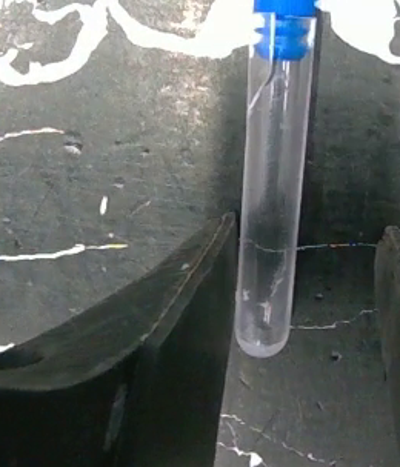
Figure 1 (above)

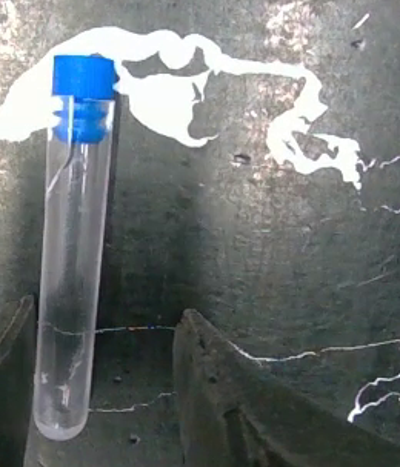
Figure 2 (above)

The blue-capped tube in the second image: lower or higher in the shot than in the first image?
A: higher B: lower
B: lower
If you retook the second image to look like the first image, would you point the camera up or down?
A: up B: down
B: down
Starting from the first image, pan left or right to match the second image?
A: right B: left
A: right
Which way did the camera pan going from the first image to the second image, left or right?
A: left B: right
B: right
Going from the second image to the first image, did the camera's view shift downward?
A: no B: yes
B: yes
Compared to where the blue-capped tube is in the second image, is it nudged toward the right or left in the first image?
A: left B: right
B: right
